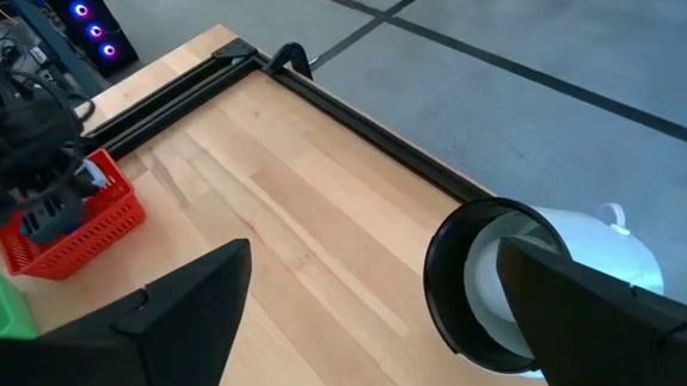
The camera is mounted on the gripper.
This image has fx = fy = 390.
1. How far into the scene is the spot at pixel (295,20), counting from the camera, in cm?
~233.6cm
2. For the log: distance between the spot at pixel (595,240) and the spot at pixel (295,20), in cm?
~239.4cm
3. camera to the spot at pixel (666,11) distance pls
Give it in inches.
~74.7in
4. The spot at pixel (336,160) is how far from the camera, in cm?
~52.0cm
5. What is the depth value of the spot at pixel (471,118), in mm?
~1681mm
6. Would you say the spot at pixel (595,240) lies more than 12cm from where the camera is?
yes
